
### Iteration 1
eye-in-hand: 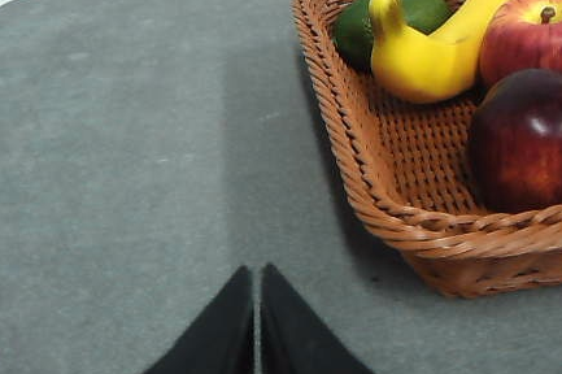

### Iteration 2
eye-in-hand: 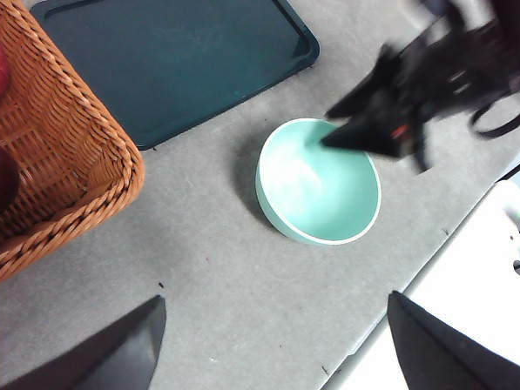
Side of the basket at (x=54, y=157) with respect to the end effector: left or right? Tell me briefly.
left

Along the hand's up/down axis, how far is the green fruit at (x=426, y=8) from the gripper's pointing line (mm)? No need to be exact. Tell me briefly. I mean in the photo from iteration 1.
Looks like 16 millimetres up.

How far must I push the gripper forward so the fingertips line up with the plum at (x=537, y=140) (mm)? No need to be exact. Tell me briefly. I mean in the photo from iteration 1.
About 130 millimetres, forward only.

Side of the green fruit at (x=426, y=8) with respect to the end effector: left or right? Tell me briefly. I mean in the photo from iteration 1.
Right, that's it.

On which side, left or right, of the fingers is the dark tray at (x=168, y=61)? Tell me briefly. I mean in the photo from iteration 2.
Left for the dark tray at (x=168, y=61).

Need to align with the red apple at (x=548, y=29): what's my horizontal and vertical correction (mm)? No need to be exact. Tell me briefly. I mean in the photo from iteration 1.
Jog 149 millimetres right and 18 millimetres up.

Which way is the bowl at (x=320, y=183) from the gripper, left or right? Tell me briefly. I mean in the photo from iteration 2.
Pretty sure it's right.

